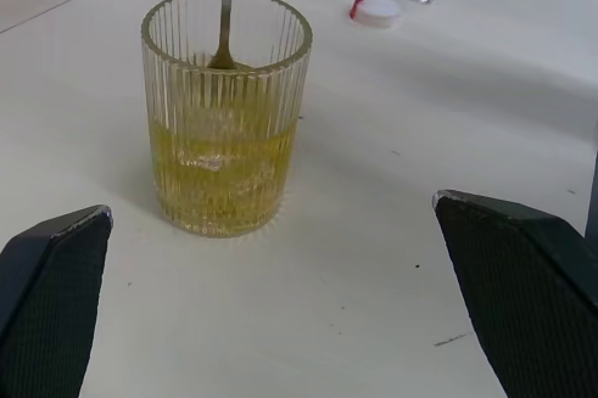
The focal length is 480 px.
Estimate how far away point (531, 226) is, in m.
0.073
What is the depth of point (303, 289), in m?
0.216
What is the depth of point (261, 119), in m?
0.193
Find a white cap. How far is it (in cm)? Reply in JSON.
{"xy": [374, 11], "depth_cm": 37.9}
